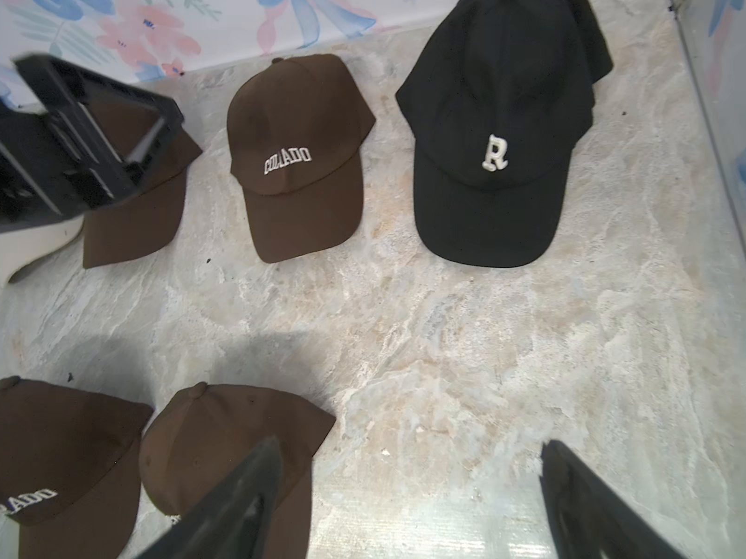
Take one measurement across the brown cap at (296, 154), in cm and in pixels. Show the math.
Actual span ≈ 18.0 cm
Opposite edges: (231, 172), (365, 136)
Apparent span = √((365 - 231)² + (172 - 136)²) = 139 px
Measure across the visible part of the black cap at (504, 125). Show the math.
Actual span ≈ 21.0 cm
Opposite edges: (399, 89), (572, 148)
Apparent span = √((572 - 399)² + (148 - 89)²) = 183 px
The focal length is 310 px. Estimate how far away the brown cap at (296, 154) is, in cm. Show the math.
Depth = focal length × actual span / apparent span = 310 × 18.0 / 139 = 40.1 cm
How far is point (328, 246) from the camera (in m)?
0.380
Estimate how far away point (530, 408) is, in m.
0.322
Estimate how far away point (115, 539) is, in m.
0.351
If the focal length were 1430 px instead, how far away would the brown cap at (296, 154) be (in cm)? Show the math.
Depth = focal length × actual span / apparent span = 1430 × 18.0 / 139 = 185.2 cm
